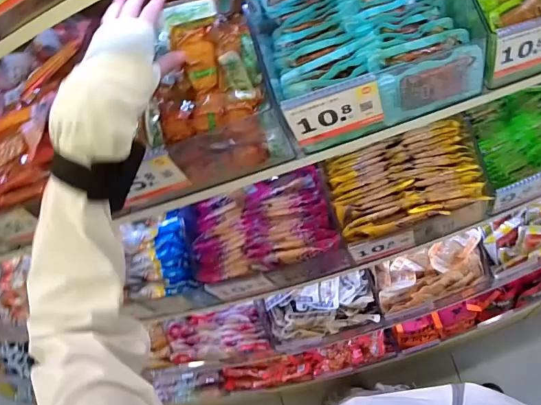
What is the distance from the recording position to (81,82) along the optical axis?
0.296 metres

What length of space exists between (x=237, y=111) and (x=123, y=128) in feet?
0.400

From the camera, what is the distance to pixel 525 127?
0.573 metres

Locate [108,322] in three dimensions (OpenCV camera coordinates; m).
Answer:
(-0.135, 0.103, 0.323)

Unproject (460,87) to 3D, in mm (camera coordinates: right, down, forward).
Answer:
(194, -114, 390)

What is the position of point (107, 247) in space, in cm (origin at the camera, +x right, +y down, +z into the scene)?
(-13.7, 4.2, 33.8)

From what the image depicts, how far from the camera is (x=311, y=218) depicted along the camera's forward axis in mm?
569

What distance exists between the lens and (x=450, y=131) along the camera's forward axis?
567mm

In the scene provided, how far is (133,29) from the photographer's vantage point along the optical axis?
331 mm

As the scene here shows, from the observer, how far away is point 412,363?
128.7cm

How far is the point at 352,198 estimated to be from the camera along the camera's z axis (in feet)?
1.861

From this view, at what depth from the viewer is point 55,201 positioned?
307mm

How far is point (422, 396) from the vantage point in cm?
52.5
